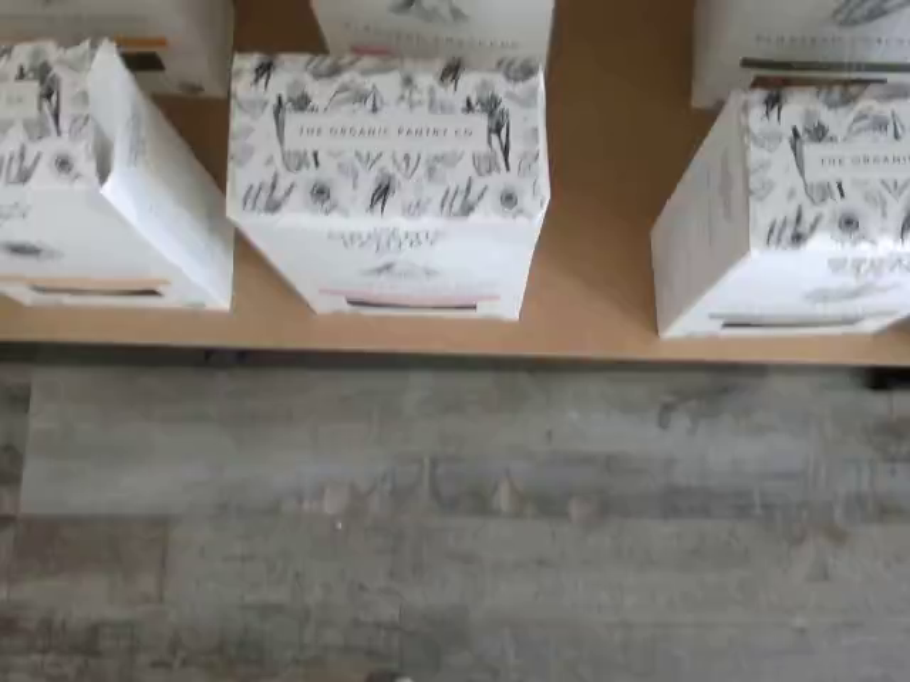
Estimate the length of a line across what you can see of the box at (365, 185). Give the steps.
True size ≈ 12.1 cm
Edges: (230, 180), (549, 192)
Size in the image = √((549 − 230)² + (192 − 180)²) = 319 px
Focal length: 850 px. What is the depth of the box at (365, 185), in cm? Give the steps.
Distance from the camera = focal length × true size / size in the image = 850 × 12.1 / 319 = 32.2 cm
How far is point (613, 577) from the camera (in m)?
0.540
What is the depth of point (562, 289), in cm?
50.4
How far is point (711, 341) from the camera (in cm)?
49.4
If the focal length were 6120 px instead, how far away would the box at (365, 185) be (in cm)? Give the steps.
Distance from the camera = focal length × true size / size in the image = 6120 × 12.1 / 319 = 232.1 cm
